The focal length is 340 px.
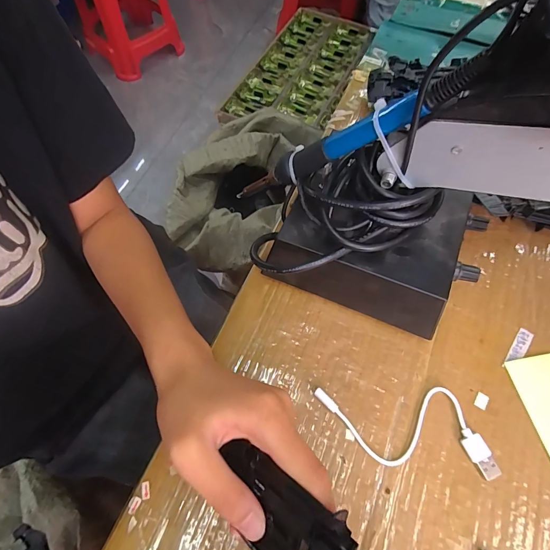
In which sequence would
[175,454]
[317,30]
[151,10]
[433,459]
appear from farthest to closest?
[151,10] > [317,30] > [433,459] > [175,454]

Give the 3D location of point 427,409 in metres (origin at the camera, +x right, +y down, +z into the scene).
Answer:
(0.109, 0.096, 0.244)

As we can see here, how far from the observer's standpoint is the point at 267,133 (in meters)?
0.838

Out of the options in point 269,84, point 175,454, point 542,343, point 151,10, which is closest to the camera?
point 175,454

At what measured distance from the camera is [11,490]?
0.535m

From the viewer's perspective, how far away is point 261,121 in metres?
0.863

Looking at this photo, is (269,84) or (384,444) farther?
(269,84)

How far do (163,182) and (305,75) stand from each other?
66.8 cm

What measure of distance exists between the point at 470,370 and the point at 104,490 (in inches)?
21.41

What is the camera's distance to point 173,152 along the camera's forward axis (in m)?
1.413

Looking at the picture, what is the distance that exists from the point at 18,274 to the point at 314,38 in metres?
1.349

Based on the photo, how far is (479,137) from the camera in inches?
6.62

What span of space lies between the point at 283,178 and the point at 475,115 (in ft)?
0.422

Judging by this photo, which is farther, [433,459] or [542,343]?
[542,343]

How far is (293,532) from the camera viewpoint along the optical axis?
0.516 ft

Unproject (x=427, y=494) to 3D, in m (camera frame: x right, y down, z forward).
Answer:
(0.099, 0.144, 0.223)

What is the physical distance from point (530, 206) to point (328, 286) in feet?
0.599

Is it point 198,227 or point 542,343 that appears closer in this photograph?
point 542,343

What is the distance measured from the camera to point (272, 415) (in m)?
0.172

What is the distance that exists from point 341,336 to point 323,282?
46 millimetres

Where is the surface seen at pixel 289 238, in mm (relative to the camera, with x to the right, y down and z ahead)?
(10, -26, 244)

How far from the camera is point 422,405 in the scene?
0.807ft

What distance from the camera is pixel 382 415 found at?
24.2 centimetres
